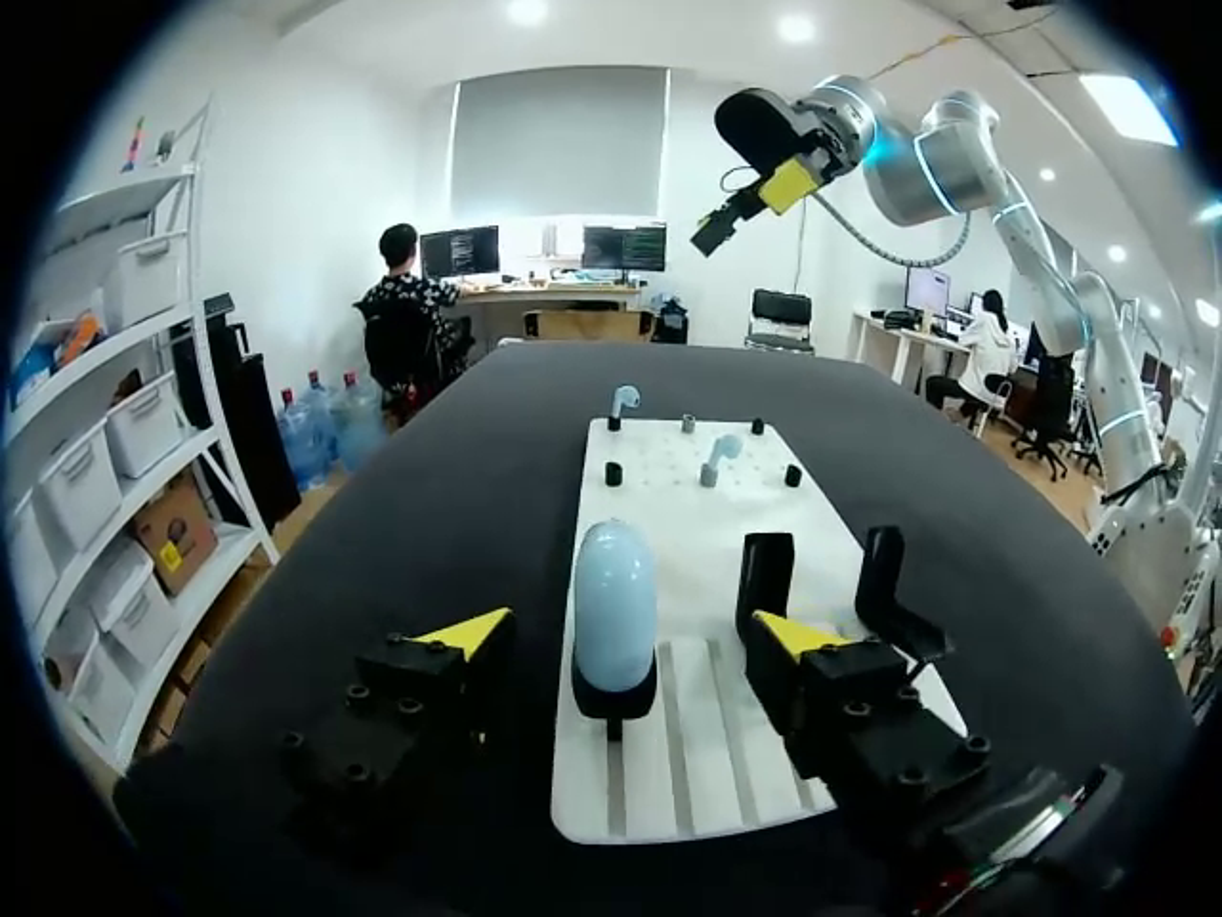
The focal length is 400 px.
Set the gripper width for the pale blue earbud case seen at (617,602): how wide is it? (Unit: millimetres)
22 millimetres.
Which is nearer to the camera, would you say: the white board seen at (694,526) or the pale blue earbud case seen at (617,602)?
The pale blue earbud case.
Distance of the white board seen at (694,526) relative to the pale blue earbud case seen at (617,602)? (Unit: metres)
0.118 metres.
